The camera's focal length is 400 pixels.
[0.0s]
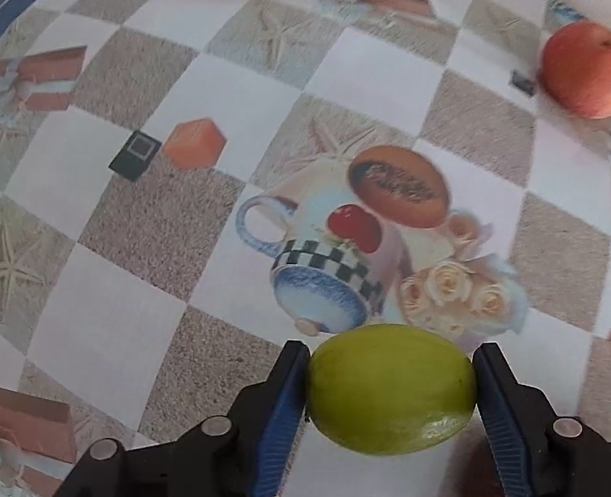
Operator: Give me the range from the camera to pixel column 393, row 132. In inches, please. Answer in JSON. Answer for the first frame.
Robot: {"estimate_in": 7.9}
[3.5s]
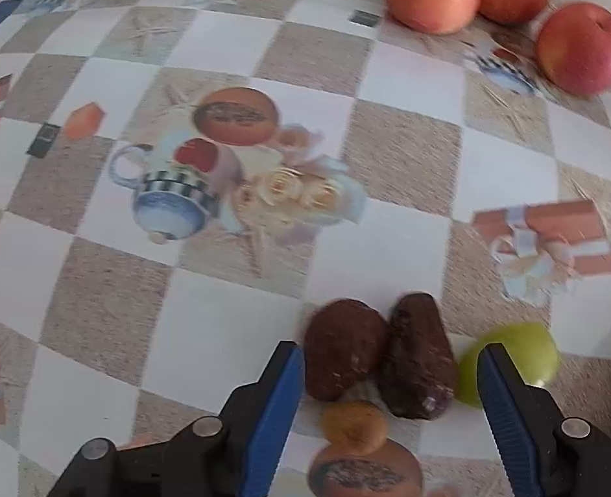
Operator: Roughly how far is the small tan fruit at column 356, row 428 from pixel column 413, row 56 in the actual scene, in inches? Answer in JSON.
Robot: {"estimate_in": 9.2}
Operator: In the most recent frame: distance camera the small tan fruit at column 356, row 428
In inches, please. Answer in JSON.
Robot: {"estimate_in": 5.8}
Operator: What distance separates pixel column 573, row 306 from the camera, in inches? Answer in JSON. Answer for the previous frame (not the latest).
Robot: {"estimate_in": 7.0}
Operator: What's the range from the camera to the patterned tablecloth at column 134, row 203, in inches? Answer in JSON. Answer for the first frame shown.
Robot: {"estimate_in": 7.1}
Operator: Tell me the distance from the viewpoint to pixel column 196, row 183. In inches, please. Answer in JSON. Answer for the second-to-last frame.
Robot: {"estimate_in": 7.3}
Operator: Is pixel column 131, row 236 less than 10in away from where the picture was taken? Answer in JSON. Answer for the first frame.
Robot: {"estimate": true}
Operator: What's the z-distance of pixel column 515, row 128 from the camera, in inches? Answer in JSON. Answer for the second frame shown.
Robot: {"estimate_in": 8.9}
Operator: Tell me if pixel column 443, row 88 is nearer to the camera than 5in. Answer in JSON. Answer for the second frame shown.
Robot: {"estimate": false}
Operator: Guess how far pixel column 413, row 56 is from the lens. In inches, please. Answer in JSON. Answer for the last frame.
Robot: {"estimate_in": 9.7}
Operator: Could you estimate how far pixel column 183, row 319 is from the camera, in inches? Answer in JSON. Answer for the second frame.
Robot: {"estimate_in": 7.3}
